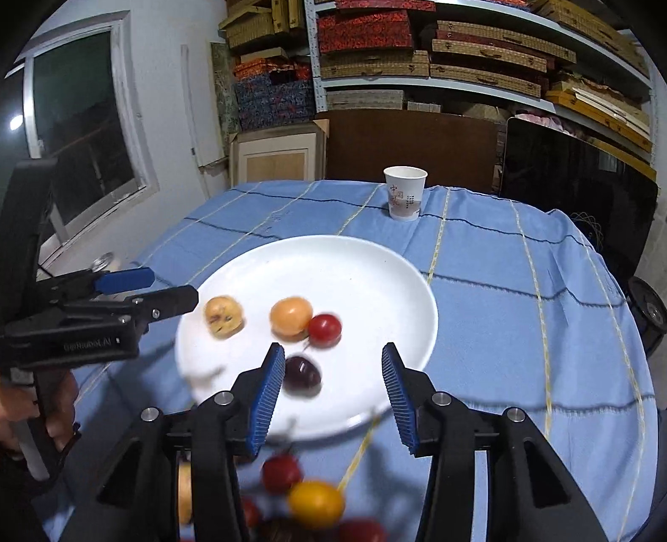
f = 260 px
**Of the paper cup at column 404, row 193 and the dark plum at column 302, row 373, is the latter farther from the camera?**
no

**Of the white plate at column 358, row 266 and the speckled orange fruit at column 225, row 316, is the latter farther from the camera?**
no

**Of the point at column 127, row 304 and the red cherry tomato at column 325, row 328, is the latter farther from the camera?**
yes

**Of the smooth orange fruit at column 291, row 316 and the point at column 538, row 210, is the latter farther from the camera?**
yes

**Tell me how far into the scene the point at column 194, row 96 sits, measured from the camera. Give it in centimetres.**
Estimated at 109.5 centimetres.

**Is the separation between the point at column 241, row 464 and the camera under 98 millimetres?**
no

